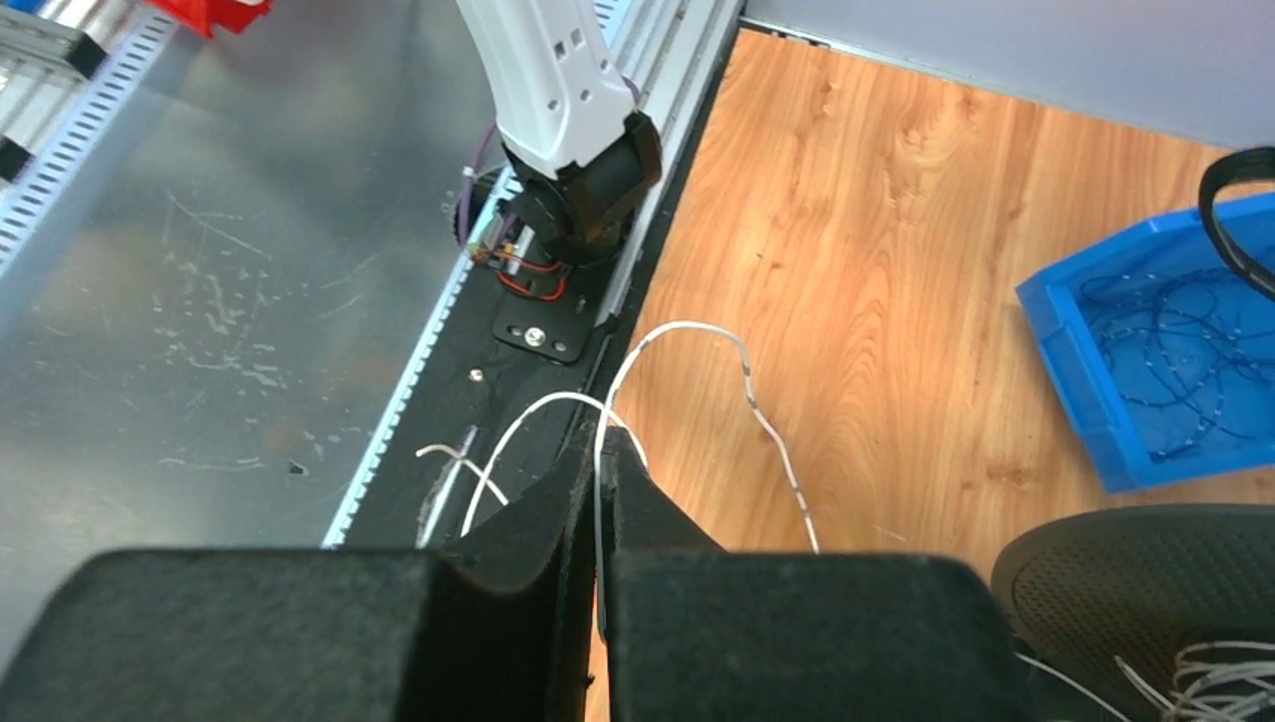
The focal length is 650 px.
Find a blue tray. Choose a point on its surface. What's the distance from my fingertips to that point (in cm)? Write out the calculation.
Where the fingertips would meet: at (605, 442), depth ~ 14.9 cm
Blue tray: at (1153, 327), depth ~ 47.7 cm
Forward = object depth - fingertip depth = 47.7 - 14.9 = 32.8 cm
Right of the fingertips ~ 39.5 cm
Down from the fingertips ~ -4.2 cm
Distance = sqrt(forward**2 + right**2 + down**2) = sqrt(32.8**2 + 39.5**2 + (-4.2)**2) = 51.5 cm
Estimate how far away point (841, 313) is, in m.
0.489
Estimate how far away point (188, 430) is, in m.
0.465
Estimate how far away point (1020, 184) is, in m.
0.520
